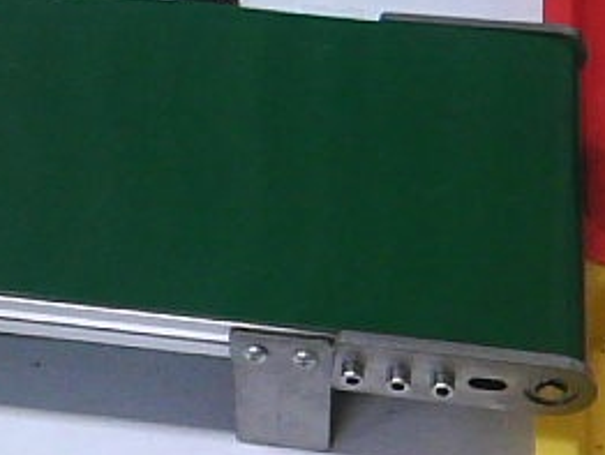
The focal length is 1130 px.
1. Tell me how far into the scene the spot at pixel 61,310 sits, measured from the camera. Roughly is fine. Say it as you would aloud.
Thirty-six centimetres
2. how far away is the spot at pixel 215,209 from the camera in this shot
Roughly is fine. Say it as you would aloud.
Thirty-eight centimetres
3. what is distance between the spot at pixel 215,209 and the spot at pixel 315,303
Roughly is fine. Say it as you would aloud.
Five centimetres
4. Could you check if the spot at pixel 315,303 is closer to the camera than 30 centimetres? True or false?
False
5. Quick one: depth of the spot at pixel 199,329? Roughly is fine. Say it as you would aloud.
Thirty-six centimetres
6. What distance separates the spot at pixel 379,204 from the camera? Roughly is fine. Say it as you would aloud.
Thirty-eight centimetres
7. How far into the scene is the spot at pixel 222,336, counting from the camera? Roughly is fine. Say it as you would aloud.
Thirty-six centimetres
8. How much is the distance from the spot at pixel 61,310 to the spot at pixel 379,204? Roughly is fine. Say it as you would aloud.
Eleven centimetres
